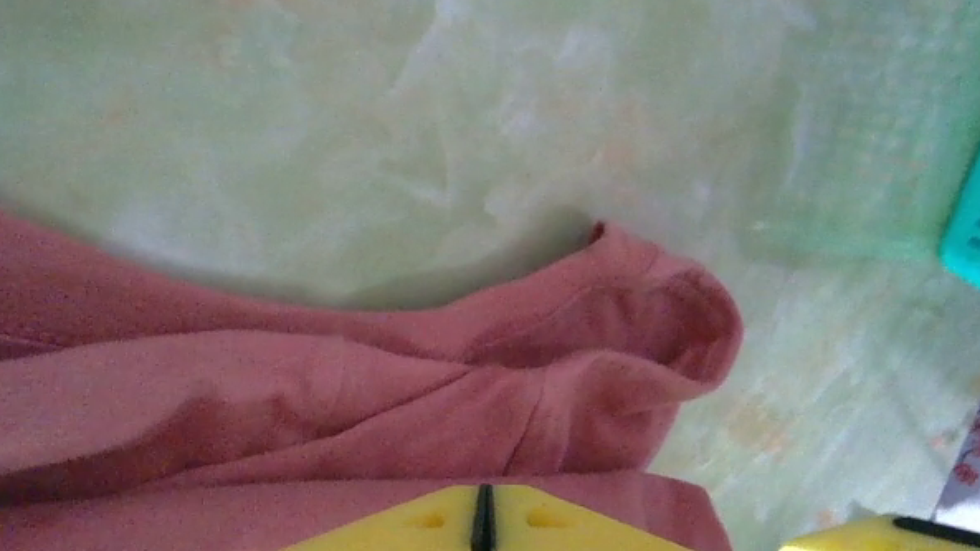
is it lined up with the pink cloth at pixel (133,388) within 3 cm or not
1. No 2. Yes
1.
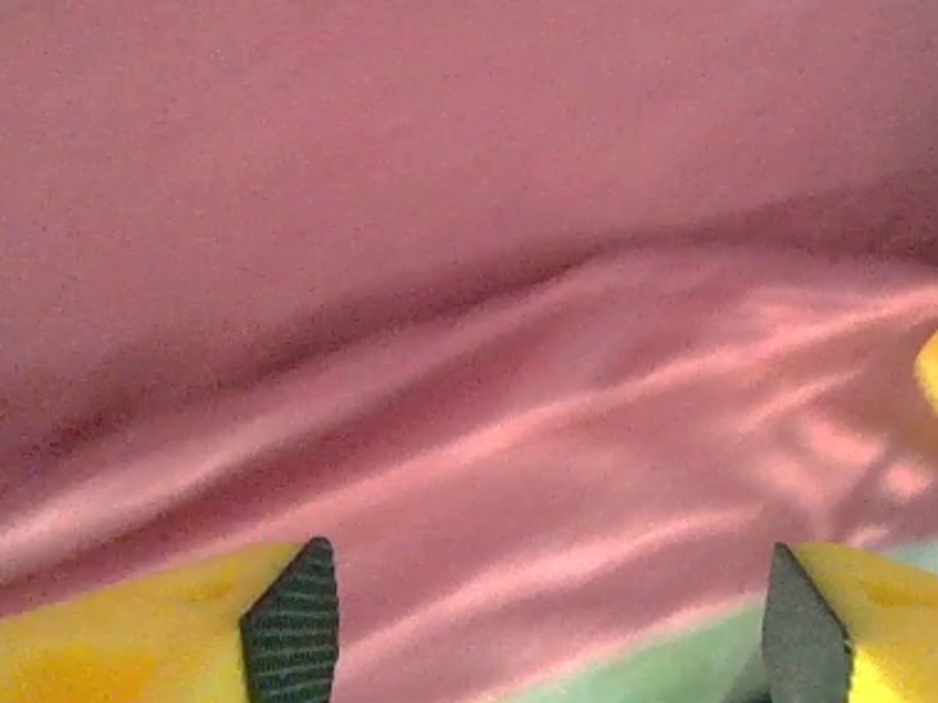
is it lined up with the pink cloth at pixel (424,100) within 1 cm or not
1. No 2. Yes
1.
